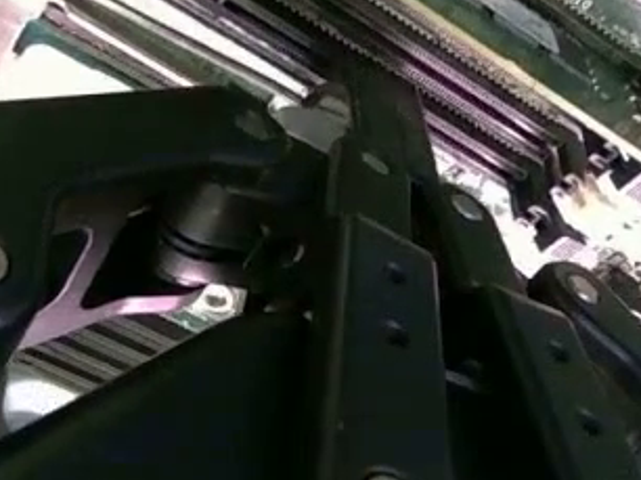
Relative to the camera, the surface at 214,413 sits at a depth of 0.077 metres.
Relative to the camera, the surface at 591,7 sits at a depth of 0.148 metres.
Relative to the camera, the surface at 109,34 sits at a depth of 0.153 metres.
Relative to the camera, the surface at 334,114 sits at a depth of 0.139 metres.
Relative to the camera, the surface at 311,70 sits at a depth of 0.157 metres.
